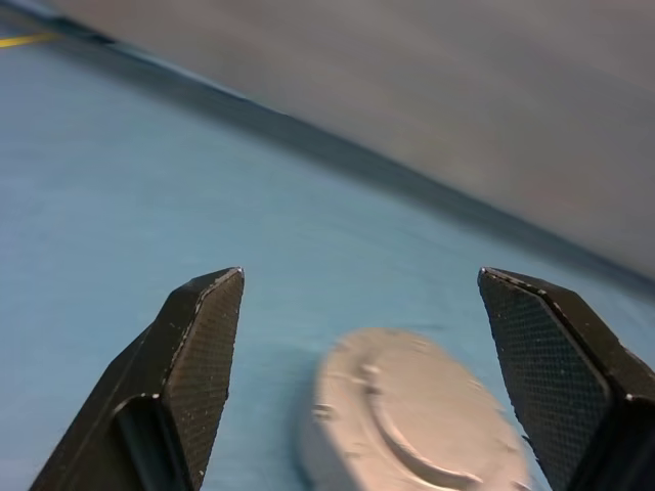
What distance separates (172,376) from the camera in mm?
62

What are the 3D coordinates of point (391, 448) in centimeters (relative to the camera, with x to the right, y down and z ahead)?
(2.5, 7.7, 15.3)

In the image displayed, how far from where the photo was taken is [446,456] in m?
0.152

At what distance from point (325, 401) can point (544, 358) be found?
4.26 inches

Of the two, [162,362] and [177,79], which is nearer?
[162,362]

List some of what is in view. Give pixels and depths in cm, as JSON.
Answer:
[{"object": "lid", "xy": [421, 418], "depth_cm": 16.4}]

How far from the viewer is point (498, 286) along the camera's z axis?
3.77 inches

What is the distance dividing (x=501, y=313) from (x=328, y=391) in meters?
0.096

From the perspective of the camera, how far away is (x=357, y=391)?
0.170 m

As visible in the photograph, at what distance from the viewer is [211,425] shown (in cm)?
7.8

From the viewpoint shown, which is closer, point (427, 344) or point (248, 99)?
point (427, 344)

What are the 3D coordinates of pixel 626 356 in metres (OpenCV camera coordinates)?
(0.049, 0.018, 0.065)

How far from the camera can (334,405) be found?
0.165m

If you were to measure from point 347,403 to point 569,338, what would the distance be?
0.372ft

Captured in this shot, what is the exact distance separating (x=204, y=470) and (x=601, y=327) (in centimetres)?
7.6

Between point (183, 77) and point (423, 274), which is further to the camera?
point (183, 77)

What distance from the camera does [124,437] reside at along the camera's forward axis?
5.8cm

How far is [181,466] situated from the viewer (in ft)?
0.215
